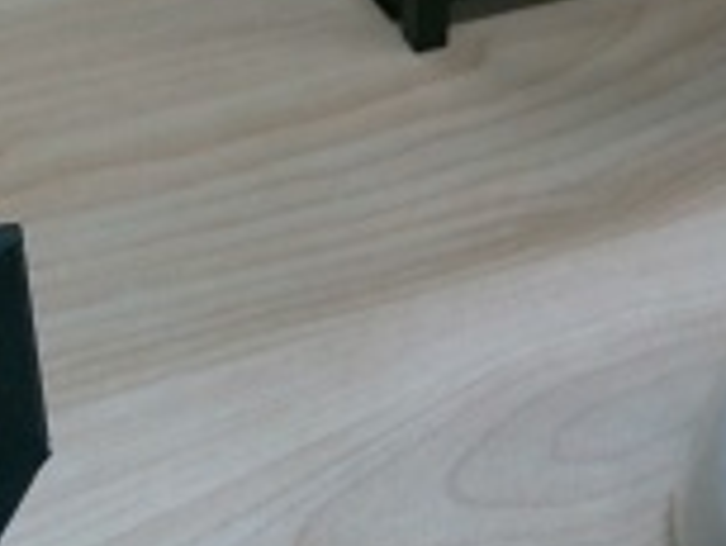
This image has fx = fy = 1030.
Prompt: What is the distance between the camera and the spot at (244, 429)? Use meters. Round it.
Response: 0.17 meters.

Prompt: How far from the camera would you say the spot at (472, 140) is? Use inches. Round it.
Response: 9 inches.

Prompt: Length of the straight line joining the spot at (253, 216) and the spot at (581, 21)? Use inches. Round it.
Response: 4 inches.

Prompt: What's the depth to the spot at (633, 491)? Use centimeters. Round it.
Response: 16 centimeters.

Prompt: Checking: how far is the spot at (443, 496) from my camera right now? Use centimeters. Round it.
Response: 16 centimeters.

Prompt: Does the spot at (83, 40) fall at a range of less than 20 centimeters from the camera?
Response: No.

